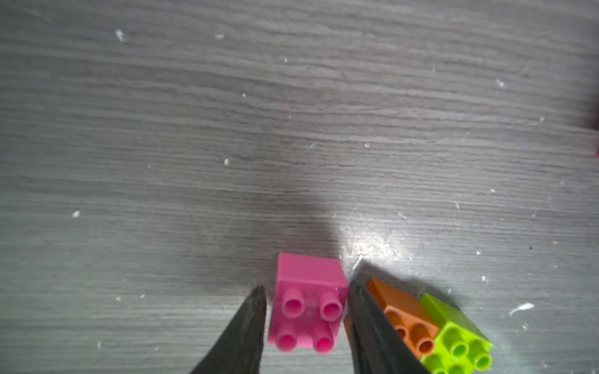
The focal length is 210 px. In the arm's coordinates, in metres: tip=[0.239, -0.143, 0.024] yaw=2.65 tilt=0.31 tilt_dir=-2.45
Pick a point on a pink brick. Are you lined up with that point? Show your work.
Pink brick: pixel (308, 308)
Going straight down, the gripper lands at: (304, 298)
Gap right in the picture: about 0.000 m
Gap up in the picture: about 0.001 m
Picture right, in the arm's axes = (cos(yaw), sin(yaw)) = (cos(2.65), sin(2.65)) = (-0.882, 0.472)
Picture up, in the arm's axes = (-sin(yaw), cos(yaw)) = (-0.472, -0.882)
Move = gap right * picture right + gap up * picture up = 0.000 * (-0.882, 0.472) + 0.001 * (-0.472, -0.882) = (0.000, -0.001) m
New position = tip + move = (0.239, -0.143) + (0.000, -0.001) = (0.239, -0.144) m
Length of the move = sqrt(0.000^2 + (-0.001)^2) = 0.001 m
Lined up (within 0.02 m)? 0.001 < 0.02, so yes
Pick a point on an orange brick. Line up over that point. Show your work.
Orange brick: pixel (405, 310)
Going straight down, the gripper lands at: (304, 298)
Gap right in the picture: about 0.047 m
Gap up in the picture: about -0.007 m
Picture right, in the arm's axes = (cos(yaw), sin(yaw)) = (cos(2.65), sin(2.65)) = (-0.882, 0.472)
Picture up, in the arm's axes = (-sin(yaw), cos(yaw)) = (-0.472, -0.882)
Move = gap right * picture right + gap up * picture up = 0.047 * (-0.882, 0.472) + (-0.007) * (-0.472, -0.882) = (-0.038, 0.028) m
New position = tip + move = (0.239, -0.143) + (-0.038, 0.028) = (0.201, -0.115) m
Length of the move = sqrt((-0.038)^2 + 0.028^2) = 0.047 m
Lined up before the move (within 0.02 m)? 0.047 >= 0.02, so no
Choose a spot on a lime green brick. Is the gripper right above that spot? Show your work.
Lime green brick: pixel (453, 336)
Going straight down, the gripper lands at: (304, 298)
Gap right in the picture: about 0.070 m
Gap up in the picture: about -0.019 m
Picture right, in the arm's axes = (cos(yaw), sin(yaw)) = (cos(2.65), sin(2.65)) = (-0.882, 0.472)
Picture up, in the arm's axes = (-sin(yaw), cos(yaw)) = (-0.472, -0.882)
Move = gap right * picture right + gap up * picture up = 0.070 * (-0.882, 0.472) + (-0.019) * (-0.472, -0.882) = (-0.053, 0.050) m
New position = tip + move = (0.239, -0.143) + (-0.053, 0.050) = (0.186, -0.093) m
Length of the move = sqrt((-0.053)^2 + 0.050^2) = 0.073 m
Lined up (within 0.02 m)? 0.073 >= 0.02, so no
